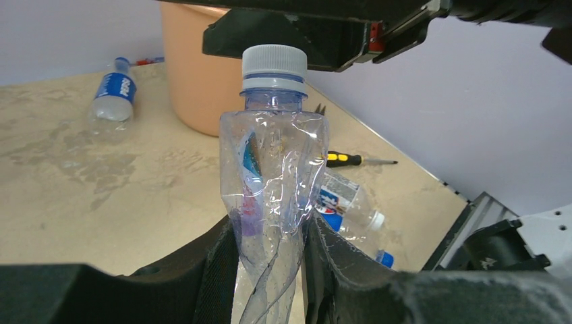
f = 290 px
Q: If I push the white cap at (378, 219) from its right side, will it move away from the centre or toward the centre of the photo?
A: toward the centre
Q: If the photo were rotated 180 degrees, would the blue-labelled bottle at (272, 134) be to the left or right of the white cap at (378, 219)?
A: right
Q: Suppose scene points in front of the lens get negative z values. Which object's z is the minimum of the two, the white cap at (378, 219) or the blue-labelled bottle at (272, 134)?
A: the white cap
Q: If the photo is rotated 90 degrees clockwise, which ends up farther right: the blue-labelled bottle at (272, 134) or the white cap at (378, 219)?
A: the blue-labelled bottle
